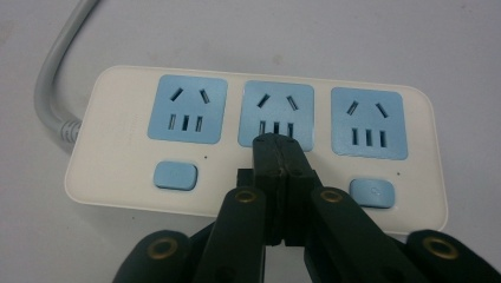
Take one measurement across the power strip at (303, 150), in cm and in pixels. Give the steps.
Real size ≈ 16.5 cm
Endpoints: (80, 130), (441, 163)
Size in pixels = √((441 − 80)² + (163 − 130)²) = 363 px
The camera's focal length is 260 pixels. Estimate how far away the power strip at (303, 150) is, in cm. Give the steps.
Distance = focal length × real size / size in pixels = 260 × 16.5 / 363 = 11.8 cm
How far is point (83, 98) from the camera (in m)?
0.16
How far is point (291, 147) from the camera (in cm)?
8.9
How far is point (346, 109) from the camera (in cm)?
12.1
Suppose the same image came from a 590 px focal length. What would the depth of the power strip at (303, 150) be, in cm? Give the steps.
Distance = focal length × real size / size in pixels = 590 × 16.5 / 363 = 26.8 cm
